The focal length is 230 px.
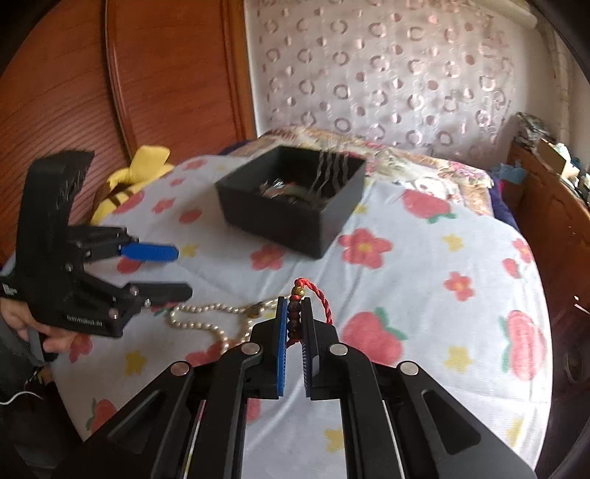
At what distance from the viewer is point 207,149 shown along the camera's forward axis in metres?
1.053

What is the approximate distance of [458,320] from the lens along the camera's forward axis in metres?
0.152

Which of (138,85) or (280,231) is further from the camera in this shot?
(138,85)

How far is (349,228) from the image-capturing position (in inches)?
9.64

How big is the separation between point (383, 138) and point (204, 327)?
6.748 ft

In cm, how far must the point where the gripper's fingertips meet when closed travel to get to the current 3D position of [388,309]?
8.7

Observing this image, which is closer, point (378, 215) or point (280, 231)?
point (280, 231)

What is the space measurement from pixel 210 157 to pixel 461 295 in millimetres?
506

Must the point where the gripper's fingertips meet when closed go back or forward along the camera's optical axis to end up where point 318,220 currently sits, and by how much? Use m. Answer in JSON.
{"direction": "forward", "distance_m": 0.052}

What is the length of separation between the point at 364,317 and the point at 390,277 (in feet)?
0.164

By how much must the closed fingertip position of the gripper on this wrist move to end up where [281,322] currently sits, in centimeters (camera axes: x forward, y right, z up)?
(-3.2, -0.6, 0.4)

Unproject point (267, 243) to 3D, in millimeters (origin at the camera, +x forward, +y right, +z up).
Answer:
(236, -28, 5)

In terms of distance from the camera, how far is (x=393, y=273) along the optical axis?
0.196 meters

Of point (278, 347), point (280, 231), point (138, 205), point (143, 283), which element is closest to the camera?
point (278, 347)

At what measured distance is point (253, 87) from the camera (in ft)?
6.017

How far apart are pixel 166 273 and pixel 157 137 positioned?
0.861m

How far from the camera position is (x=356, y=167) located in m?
0.251

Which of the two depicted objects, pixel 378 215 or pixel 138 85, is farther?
pixel 138 85

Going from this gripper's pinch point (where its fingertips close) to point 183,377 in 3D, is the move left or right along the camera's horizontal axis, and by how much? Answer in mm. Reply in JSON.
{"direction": "left", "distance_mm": 38}

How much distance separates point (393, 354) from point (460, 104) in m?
2.044

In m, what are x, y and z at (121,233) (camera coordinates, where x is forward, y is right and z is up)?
(0.182, -0.175, 0.016)

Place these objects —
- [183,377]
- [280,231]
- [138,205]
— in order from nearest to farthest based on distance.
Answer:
[183,377] → [280,231] → [138,205]

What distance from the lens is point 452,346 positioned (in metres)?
0.136

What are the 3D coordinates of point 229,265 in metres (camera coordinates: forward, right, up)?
(0.216, -0.062, -0.017)

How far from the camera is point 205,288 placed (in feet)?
0.646

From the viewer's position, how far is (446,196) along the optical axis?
0.773 metres

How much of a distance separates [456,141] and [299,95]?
145.8 cm
